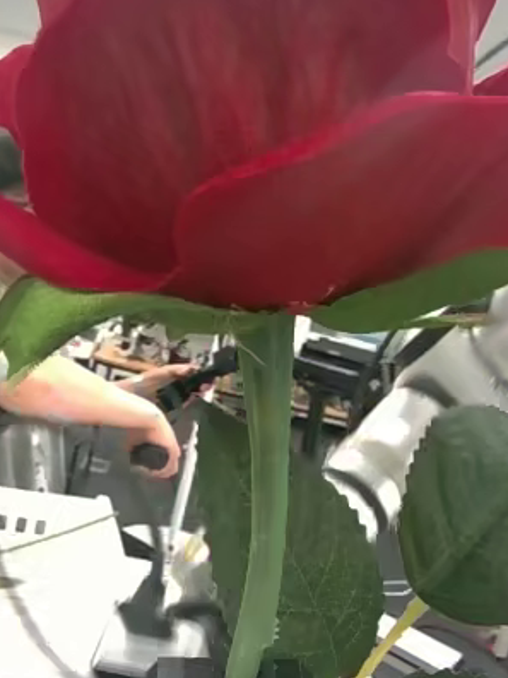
> what depth is the spot at (24, 663) at
approx. 68.5 cm
> Between the spot at (57, 559) and the spot at (459, 658), how far is it?
approx. 194.6 cm
> Give me the difference in range between the spot at (57, 559) and the spot at (88, 629), the first being farther.
approx. 12.6 cm
> The spot at (110, 672) and the spot at (88, 629): distance?
approx. 56.0 cm
> Find the distance between the spot at (110, 672) and the camera.
approx. 25.1 cm
> How far into the scene is the spot at (459, 658), counting from the camera?
approx. 234.5 cm
